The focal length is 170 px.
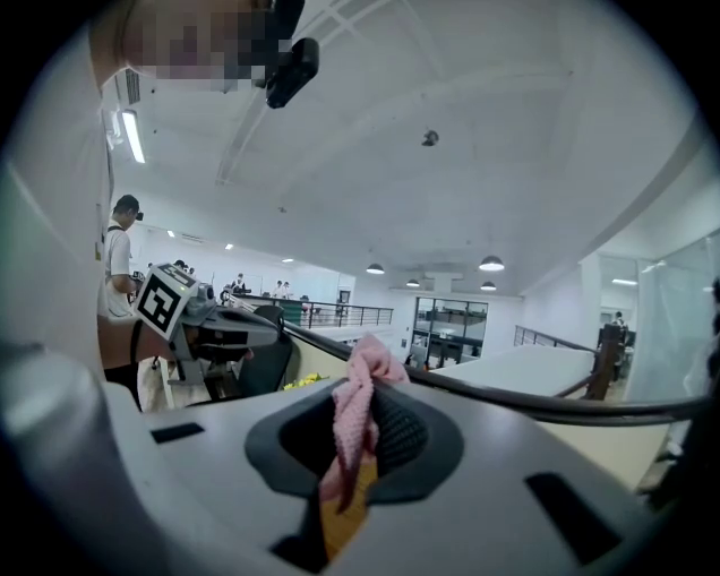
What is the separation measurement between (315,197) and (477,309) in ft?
20.684

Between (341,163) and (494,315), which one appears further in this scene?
(494,315)

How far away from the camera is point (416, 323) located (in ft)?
23.350

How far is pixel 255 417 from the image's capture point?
4.6 cm

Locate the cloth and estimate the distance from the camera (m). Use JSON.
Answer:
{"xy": [358, 417], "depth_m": 0.080}

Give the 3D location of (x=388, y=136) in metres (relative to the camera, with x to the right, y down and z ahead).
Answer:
(0.404, -2.177, 1.978)

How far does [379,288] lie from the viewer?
279.98 inches

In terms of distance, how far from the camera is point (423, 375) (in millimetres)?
554

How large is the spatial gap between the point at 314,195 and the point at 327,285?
3.736 metres

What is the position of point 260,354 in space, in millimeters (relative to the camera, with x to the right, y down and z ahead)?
(-620, 414, 941)

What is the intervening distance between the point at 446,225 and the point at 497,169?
1.739m

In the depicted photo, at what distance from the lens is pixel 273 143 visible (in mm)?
2181

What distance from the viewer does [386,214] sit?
12.222 feet

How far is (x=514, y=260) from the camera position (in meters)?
3.875

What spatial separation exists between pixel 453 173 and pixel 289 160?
111.55 inches

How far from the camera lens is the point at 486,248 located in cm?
397.4

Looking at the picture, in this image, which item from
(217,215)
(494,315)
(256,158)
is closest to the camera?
(256,158)

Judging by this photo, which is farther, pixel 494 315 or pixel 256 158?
pixel 494 315
